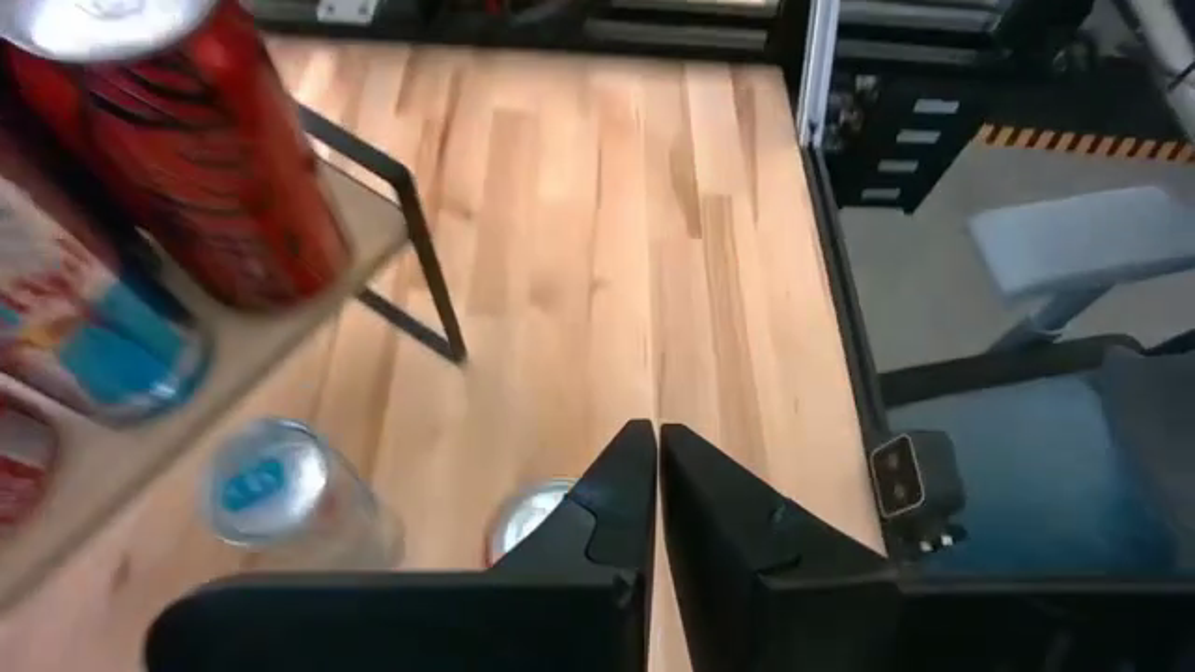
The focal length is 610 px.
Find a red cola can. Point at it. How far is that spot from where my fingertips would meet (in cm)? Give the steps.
Where the fingertips would meet: pixel (658, 447), depth: about 11.0 cm
Red cola can: pixel (146, 75), depth: about 15.9 cm
Ahead = object depth - fingertip depth = 15.9 - 11.0 = 4.9 cm
Right of the fingertips: about -13.1 cm
Down from the fingertips: about -9.0 cm
Distance = sqrt(ahead^2 + right^2 + down^2) = sqrt(4.9^2 + (-13.1)^2 + (-9.0)^2) = 16.6 cm
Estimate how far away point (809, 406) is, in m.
0.412
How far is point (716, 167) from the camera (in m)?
0.522
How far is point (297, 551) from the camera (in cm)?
23.9
